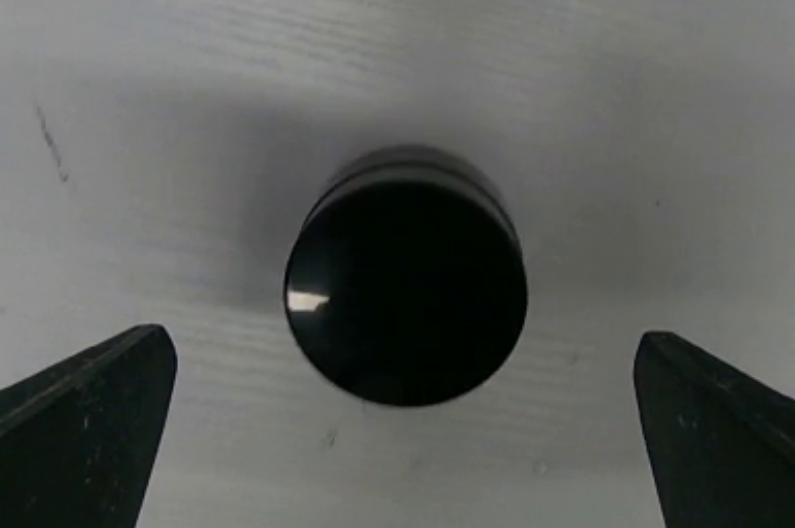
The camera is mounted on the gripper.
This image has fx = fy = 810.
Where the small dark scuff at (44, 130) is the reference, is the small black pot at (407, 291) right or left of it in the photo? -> right
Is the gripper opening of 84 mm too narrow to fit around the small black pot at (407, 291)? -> no
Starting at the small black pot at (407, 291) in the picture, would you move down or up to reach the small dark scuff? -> up
